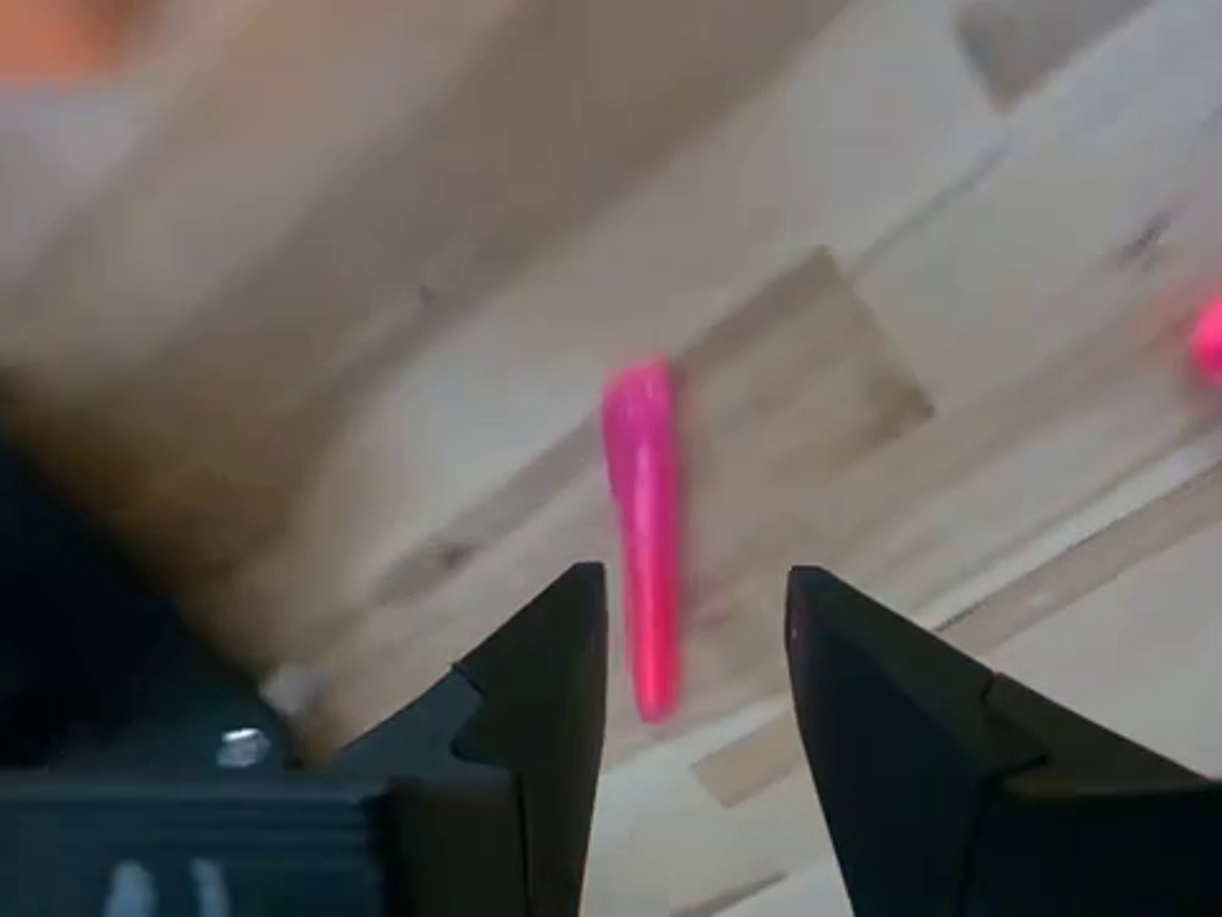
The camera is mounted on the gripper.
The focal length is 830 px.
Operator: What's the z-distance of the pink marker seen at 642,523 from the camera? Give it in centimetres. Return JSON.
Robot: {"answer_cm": 18.4}
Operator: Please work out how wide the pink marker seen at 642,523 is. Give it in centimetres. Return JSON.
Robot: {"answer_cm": 1.5}
